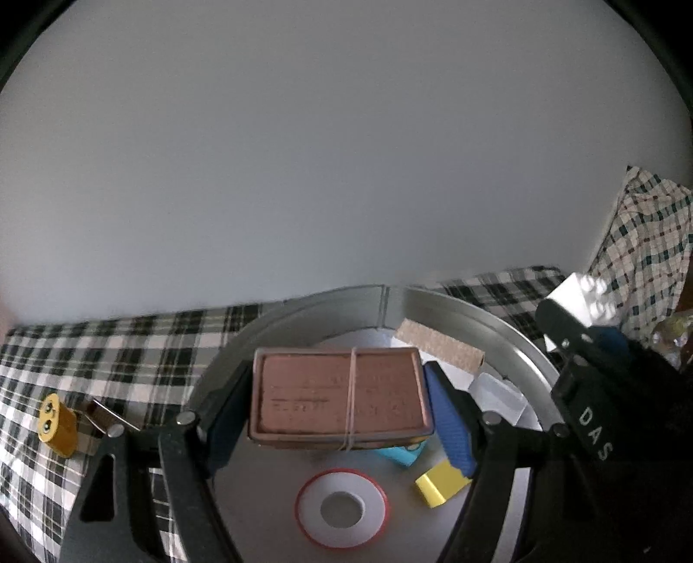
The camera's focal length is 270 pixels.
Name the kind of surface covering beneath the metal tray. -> A black-and-white checked cloth
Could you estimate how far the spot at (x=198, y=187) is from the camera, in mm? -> 218mm
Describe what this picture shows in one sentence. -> A black gripper holds a reddish-brown rectangular object with a band around it over a round metal tray containing a white ring with a red edge, a yellow block and other small items.
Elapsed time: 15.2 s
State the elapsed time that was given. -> 15.2 s
